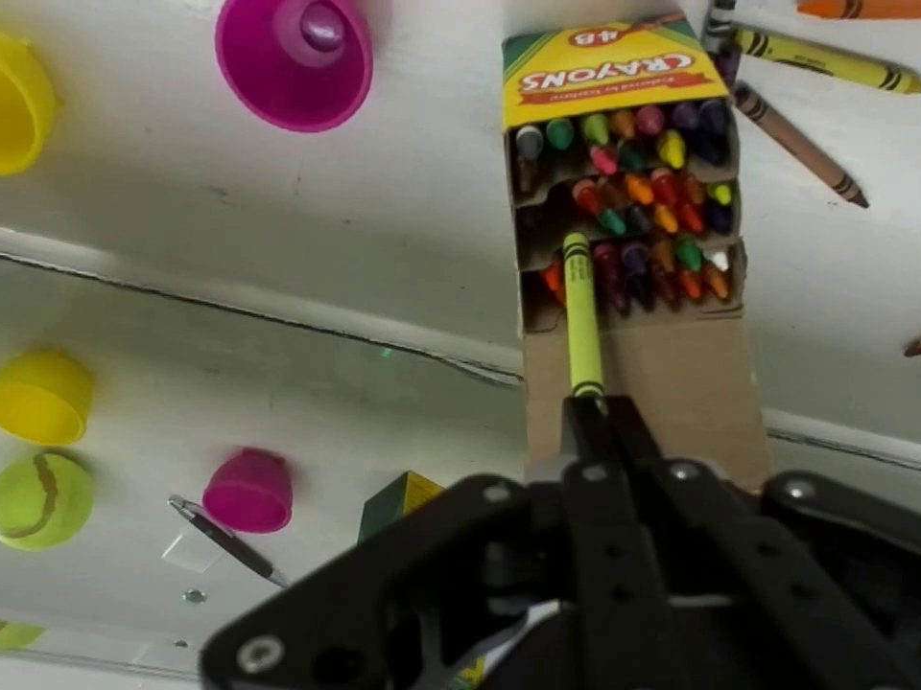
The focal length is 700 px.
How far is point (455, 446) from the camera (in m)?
0.47
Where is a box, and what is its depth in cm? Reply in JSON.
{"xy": [605, 68], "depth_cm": 24.9}
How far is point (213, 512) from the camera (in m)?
0.47
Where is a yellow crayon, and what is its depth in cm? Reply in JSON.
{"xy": [789, 51], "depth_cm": 28.6}
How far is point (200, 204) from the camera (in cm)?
34.8
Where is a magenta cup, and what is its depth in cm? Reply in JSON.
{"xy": [247, 496], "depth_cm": 46.1}
